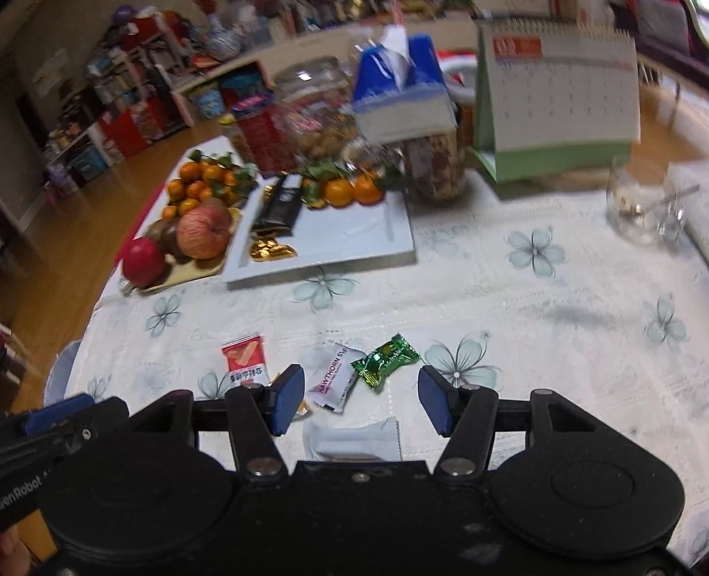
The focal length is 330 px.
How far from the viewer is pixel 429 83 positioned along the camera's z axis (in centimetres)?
27.2

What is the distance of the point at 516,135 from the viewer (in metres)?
0.34

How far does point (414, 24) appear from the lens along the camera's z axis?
1.59 m

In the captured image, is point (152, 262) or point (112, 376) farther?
point (152, 262)

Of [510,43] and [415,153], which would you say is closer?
[510,43]

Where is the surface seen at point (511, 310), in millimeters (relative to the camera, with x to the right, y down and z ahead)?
(151, 20, 315)

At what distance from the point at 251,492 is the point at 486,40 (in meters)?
0.40

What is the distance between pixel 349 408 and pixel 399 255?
190 mm

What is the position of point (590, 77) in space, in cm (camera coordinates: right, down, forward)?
(29.1, -27.2, 28.0)

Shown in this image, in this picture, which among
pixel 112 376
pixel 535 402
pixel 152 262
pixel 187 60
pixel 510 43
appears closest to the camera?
pixel 535 402

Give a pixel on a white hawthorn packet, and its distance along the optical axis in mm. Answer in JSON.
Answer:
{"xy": [335, 377], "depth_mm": 298}

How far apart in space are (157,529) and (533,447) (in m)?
0.07

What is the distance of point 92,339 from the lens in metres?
0.43

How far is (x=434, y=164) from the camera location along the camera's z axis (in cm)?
37.6

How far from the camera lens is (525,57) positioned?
0.27 m

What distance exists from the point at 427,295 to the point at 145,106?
9.097 feet

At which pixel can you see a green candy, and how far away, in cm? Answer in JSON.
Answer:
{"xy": [384, 361], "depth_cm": 29.5}

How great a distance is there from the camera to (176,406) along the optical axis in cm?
7.8

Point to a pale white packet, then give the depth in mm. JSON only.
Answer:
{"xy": [352, 439], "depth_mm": 251}

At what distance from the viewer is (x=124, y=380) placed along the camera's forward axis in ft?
1.20
